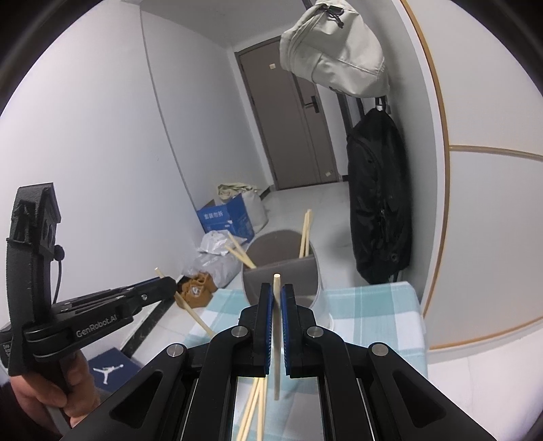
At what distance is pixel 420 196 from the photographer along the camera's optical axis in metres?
0.345

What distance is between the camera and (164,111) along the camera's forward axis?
115.1 centimetres

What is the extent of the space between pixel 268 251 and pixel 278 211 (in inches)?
69.10

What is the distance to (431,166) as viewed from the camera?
254 millimetres

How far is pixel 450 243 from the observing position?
0.277 meters

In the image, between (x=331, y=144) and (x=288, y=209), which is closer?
(x=288, y=209)

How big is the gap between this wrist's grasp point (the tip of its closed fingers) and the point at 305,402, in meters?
0.217

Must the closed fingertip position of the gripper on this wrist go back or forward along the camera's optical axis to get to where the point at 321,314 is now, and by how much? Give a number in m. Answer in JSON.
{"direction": "forward", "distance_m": 0.144}

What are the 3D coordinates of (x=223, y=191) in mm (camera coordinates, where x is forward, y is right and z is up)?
(1654, -448, 357)

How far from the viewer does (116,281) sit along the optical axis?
849 millimetres

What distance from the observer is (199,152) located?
1.531 meters

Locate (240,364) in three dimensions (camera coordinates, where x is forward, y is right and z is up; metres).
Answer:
(0.066, -0.014, -0.048)

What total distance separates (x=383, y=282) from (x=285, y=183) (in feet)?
7.547

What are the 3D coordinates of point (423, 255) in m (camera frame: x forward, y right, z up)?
(0.357, 0.302, -0.041)

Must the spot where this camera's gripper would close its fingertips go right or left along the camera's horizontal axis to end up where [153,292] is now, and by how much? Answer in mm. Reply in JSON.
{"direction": "left", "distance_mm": 104}

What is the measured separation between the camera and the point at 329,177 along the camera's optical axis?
2459mm

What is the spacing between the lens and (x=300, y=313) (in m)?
0.096

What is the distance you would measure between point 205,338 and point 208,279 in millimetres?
840

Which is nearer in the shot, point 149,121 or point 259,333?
point 259,333

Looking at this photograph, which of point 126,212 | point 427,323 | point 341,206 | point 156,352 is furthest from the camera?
point 341,206

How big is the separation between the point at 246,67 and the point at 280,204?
1.822m

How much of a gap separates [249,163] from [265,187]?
43.8 centimetres

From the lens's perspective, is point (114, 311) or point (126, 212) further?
point (126, 212)

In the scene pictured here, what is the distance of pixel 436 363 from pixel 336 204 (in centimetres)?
155.7

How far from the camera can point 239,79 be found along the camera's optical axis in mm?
2028

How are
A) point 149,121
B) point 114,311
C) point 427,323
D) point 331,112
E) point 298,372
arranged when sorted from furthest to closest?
point 331,112, point 149,121, point 427,323, point 114,311, point 298,372

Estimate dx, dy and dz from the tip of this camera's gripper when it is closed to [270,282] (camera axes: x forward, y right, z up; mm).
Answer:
(169, -11, -32)
